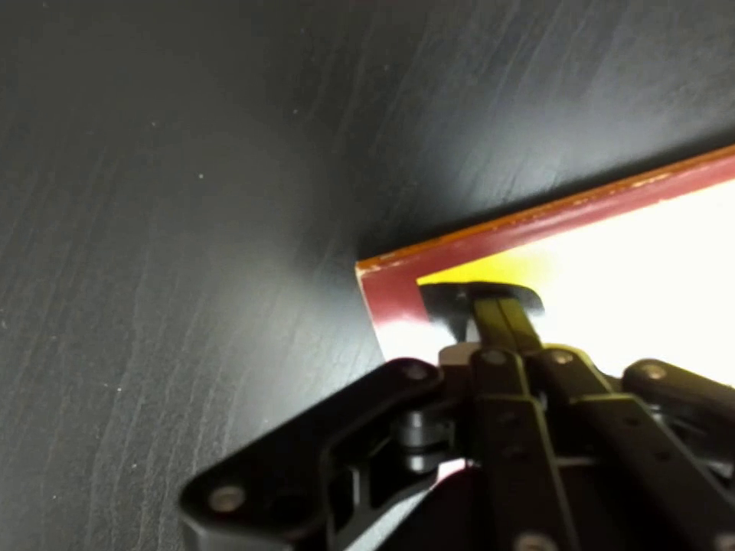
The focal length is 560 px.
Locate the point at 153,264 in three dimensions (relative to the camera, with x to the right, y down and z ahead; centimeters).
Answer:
(-6.6, -0.3, 17.8)

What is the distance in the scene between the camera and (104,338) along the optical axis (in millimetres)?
185

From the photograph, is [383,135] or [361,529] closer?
[361,529]

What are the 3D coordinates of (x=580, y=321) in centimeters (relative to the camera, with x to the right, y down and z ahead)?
(6.8, 1.5, 17.7)

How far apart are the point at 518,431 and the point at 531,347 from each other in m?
0.04

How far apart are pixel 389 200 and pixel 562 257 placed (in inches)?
2.19

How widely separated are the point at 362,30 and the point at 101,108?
7.8 centimetres

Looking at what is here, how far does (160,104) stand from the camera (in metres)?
0.16

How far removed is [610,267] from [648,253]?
0.01 metres

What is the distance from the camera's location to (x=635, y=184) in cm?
16.8

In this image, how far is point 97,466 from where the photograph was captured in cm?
19.8

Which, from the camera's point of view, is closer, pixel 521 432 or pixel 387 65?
pixel 521 432

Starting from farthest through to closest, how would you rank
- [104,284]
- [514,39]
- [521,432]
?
[104,284] > [514,39] > [521,432]

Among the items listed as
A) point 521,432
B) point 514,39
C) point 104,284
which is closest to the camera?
point 521,432

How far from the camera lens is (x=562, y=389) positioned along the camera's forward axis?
113mm

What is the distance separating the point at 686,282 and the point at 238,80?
0.15 m

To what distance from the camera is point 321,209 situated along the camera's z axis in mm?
173

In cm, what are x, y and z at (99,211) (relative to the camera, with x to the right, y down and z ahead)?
(-8.0, -1.9, 17.3)

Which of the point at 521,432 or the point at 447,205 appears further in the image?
the point at 447,205

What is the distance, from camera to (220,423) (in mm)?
194

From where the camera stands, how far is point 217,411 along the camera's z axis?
0.19 metres

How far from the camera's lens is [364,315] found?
7.21 inches

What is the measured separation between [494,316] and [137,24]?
0.414ft
